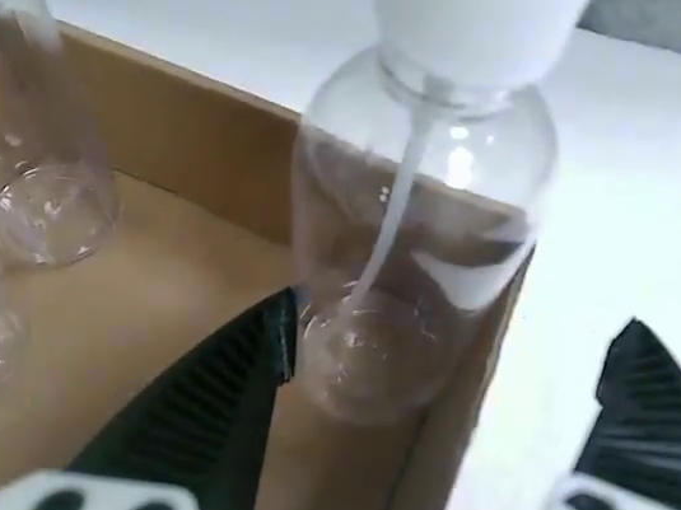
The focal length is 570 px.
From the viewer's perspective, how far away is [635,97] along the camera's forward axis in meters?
0.286

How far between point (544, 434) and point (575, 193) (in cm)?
11.0

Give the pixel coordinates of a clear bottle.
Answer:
(428, 218)

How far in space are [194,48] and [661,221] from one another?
0.739 ft

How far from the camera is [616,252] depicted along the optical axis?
22.9 cm

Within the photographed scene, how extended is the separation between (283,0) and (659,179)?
0.209m

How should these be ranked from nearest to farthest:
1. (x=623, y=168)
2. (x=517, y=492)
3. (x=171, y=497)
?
(x=171, y=497) < (x=517, y=492) < (x=623, y=168)

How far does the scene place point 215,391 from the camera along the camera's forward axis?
0.104 m

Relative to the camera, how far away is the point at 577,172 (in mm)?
254

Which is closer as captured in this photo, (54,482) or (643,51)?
(54,482)

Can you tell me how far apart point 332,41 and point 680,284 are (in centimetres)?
19.5

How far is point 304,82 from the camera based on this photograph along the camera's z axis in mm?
274

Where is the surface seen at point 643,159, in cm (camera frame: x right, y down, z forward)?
(13.9, -4.4, 26.3)

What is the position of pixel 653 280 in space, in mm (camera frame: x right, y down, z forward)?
(122, 10, 224)

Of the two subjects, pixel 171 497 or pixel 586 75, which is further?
pixel 586 75

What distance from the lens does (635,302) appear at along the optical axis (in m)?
0.217

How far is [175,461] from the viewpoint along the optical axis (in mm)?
88

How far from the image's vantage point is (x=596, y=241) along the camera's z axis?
0.232 metres
